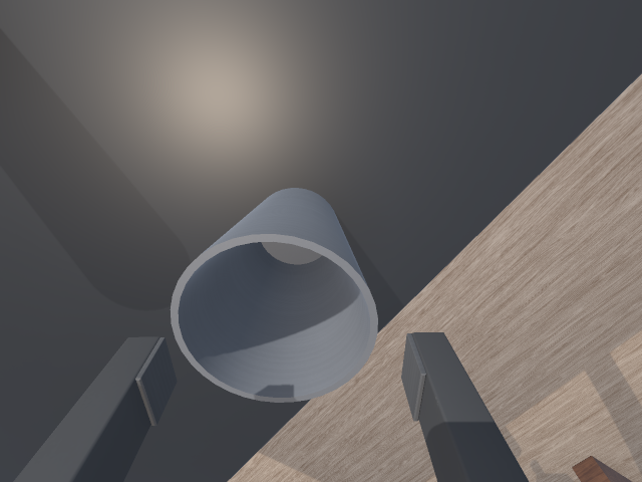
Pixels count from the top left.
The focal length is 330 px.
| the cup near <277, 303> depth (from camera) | 0.20 meters |
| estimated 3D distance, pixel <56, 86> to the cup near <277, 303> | 0.18 meters |
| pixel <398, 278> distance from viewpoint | 0.24 meters |
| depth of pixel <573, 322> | 1.28 meters |
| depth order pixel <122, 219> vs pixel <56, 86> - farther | pixel <122, 219> |
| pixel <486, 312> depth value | 1.26 meters |
